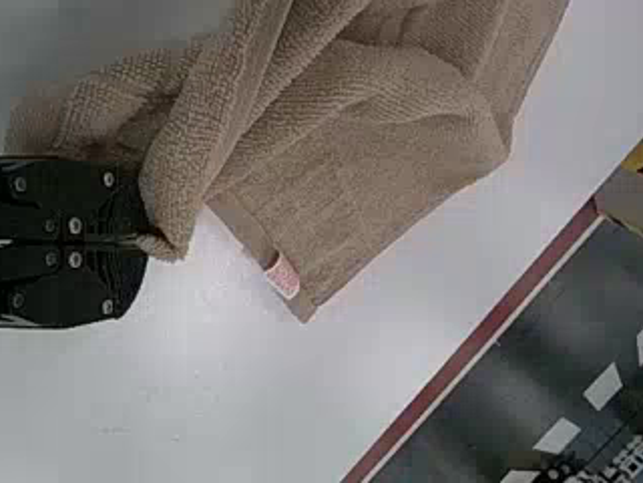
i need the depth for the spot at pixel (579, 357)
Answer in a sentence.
The camera's distance to the spot at pixel (579, 357) comes out to 4.57 m.
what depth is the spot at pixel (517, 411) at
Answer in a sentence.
Along the camera's viewing axis, the spot at pixel (517, 411) is 4.31 m out.
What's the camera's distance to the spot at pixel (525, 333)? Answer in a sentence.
Looking through the camera, the spot at pixel (525, 333) is about 3.20 m away.
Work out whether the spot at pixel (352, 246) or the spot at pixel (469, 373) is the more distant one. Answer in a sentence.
Of the two, the spot at pixel (352, 246) and the spot at pixel (469, 373), the farther is the spot at pixel (469, 373).
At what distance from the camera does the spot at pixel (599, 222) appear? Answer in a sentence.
The camera's distance to the spot at pixel (599, 222) comes out to 2.84 m.
